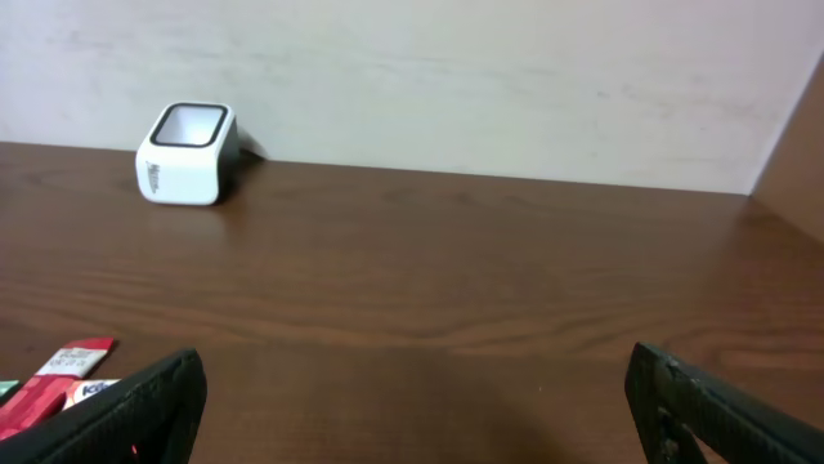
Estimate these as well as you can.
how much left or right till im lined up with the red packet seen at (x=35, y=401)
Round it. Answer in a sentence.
For the fingers to line up with the red packet seen at (x=35, y=401), the hand should shift 22 centimetres to the left.
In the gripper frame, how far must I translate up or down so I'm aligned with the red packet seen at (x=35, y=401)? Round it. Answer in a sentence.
Relative to where the jaws point in the wrist view, the red packet seen at (x=35, y=401) is 13 centimetres down.
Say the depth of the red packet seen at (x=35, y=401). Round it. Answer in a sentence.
The picture puts the red packet seen at (x=35, y=401) at a depth of 25 centimetres.
